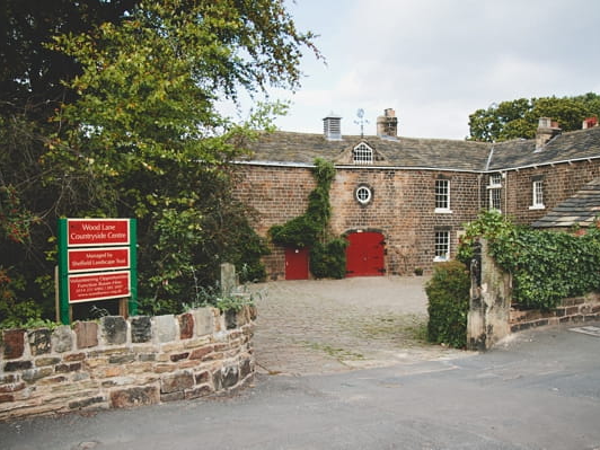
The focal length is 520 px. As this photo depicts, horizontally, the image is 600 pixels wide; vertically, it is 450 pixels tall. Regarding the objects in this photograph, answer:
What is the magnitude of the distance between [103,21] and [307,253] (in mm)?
16745

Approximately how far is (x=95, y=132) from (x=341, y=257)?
18.7 meters

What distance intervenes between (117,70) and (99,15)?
4225 mm

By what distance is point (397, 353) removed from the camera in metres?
9.91

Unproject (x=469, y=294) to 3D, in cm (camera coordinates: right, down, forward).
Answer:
(331, 137, 1006)

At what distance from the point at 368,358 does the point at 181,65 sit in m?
6.02

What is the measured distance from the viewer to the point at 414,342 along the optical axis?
11.1m

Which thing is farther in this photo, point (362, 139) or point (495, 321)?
point (362, 139)

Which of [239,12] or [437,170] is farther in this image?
[437,170]

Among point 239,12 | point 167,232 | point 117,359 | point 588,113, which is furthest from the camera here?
point 588,113

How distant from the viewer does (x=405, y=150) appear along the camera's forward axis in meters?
28.6

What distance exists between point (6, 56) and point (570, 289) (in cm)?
1246

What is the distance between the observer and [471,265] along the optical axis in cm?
993

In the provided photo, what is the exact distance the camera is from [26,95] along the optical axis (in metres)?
10.3

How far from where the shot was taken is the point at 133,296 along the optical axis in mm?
6680

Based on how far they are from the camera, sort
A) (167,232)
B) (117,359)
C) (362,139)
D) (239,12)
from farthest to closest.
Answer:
(362,139)
(239,12)
(167,232)
(117,359)

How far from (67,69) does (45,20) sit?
3.25 feet

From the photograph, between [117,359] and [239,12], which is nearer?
[117,359]

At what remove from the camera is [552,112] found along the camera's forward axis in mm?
43468

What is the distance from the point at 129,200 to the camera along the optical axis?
815cm

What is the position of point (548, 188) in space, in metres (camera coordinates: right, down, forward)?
(12.47, -1.81, 25.84)

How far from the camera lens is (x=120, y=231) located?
6609mm

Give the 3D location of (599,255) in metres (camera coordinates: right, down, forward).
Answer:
(6.56, 0.67, 11.29)
